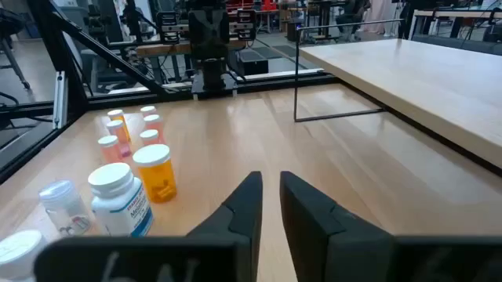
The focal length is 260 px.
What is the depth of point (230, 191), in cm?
34.4
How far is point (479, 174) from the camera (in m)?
0.339
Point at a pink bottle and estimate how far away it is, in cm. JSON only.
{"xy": [108, 142], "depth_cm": 36.5}
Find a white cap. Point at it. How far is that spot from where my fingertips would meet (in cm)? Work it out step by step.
Where the fingertips would meet: at (274, 183), depth ≈ 10.9 cm
White cap: at (152, 155), depth ≈ 31.2 cm
Forward = object depth − fingertip depth = 31.2 − 10.9 = 20.3 cm
Right of the fingertips ≈ -13.0 cm
Down from the fingertips ≈ 0.0 cm
Distance = √(forward² + right² + down²) = √(20.3² + (-13.0)² + 0.0²) = 24.1 cm
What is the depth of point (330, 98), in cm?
63.9
